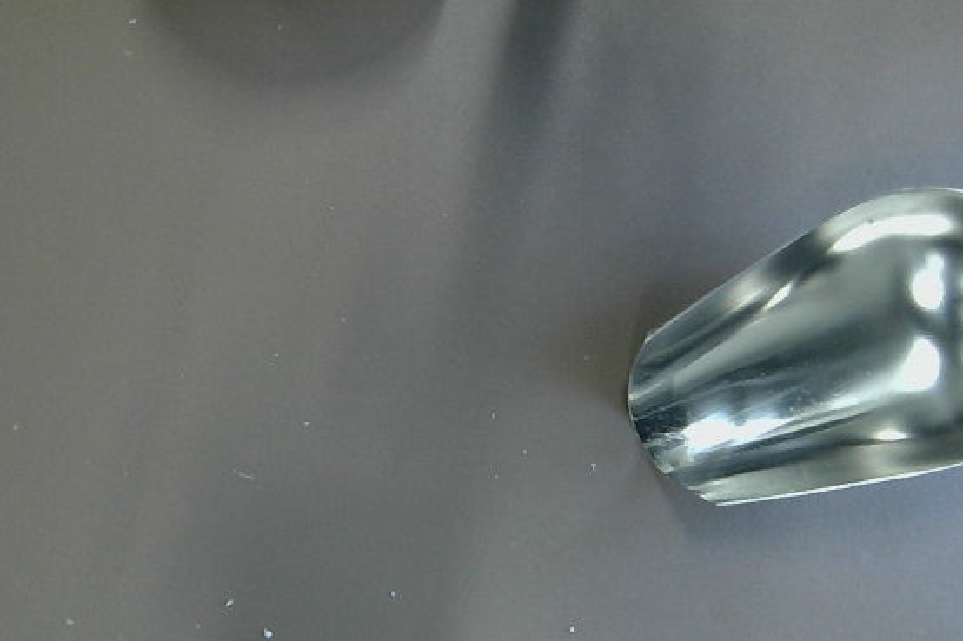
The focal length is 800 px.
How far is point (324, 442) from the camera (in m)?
0.324
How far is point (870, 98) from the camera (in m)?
0.327
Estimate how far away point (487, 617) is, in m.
0.315
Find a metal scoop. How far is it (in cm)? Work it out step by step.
Location: (823, 386)
Endpoints: (796, 239), (838, 489)
Size in pixels = sqrt((838 - 796)**2 + (489 - 239)**2) = 254 px
Actual size ~ 9.5 cm
Distance from the camera = focal length * actual size / size in pixels = 800 * 9.5 / 254 = 29.9 cm
